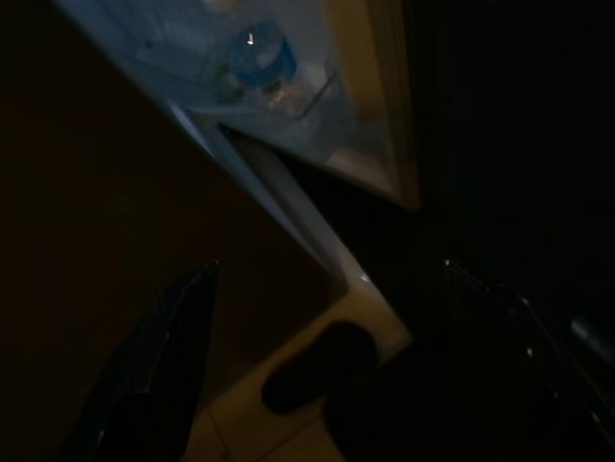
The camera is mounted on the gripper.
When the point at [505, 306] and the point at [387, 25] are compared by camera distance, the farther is the point at [387, 25].
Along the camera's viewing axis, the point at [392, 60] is 14.0 inches out.
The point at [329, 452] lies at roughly 26.5 inches from the camera.
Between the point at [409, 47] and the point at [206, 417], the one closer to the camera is the point at [409, 47].
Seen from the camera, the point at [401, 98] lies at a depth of 16.0 inches.
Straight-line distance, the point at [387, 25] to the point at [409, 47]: 1.7 inches.
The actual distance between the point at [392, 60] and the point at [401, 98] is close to 2.2 inches.
